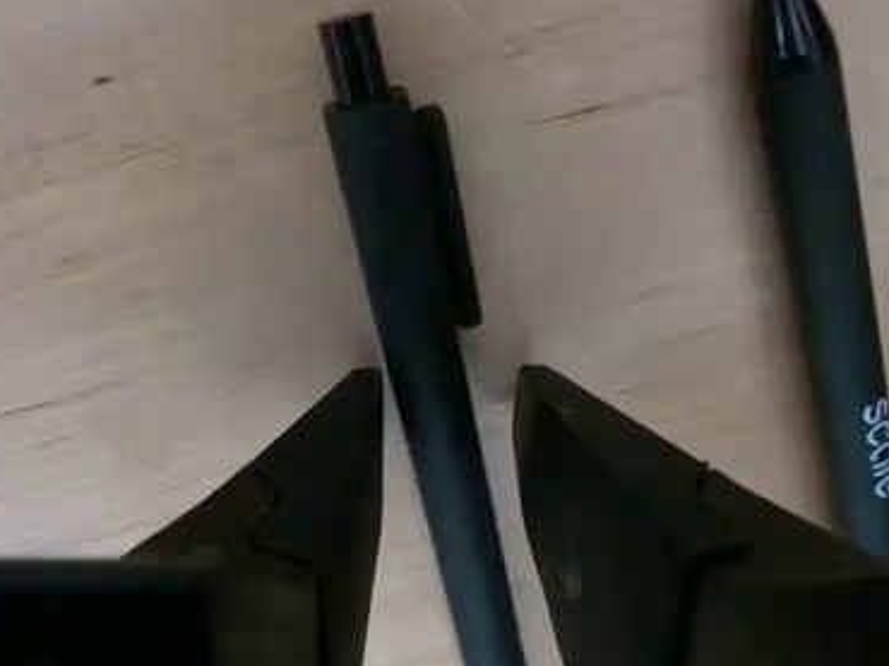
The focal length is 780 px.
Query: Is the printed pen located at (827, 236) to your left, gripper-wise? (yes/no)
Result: no
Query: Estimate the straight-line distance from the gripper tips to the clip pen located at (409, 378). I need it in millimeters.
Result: 12 mm
